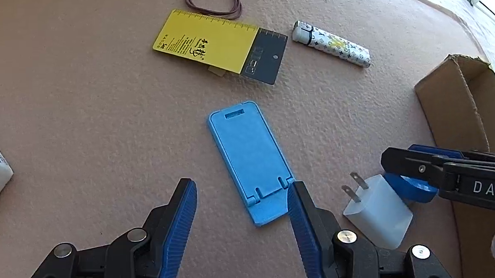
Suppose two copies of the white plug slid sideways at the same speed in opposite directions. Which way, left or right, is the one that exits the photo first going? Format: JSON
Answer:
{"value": "right"}
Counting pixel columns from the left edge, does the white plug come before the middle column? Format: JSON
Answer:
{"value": "no"}
